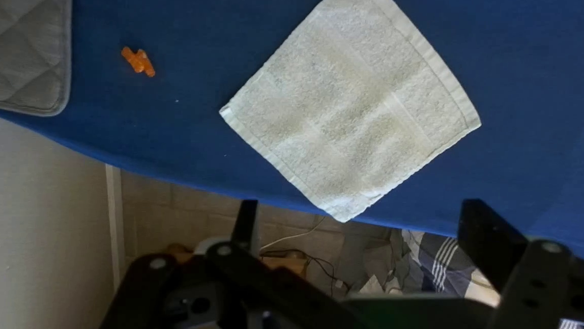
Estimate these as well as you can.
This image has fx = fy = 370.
<question>From where this photo was taken, how far away is the cloth at (351,102)?</question>
<answer>44.7 centimeters</answer>
<question>From this vantage point, how far off is the surface at (229,224)?</question>
<answer>161.9 centimeters</answer>
<question>What is the depth value of the surface at (433,20)?</question>
<answer>41.3 centimeters</answer>
<question>Could you estimate how much farther the surface at (558,219) is from the camera than the surface at (115,47)?</question>
<answer>9.6 centimeters</answer>
<question>Can you estimate how far the surface at (433,20) is from the cloth at (351,102)?</question>
<answer>12.4 centimeters</answer>
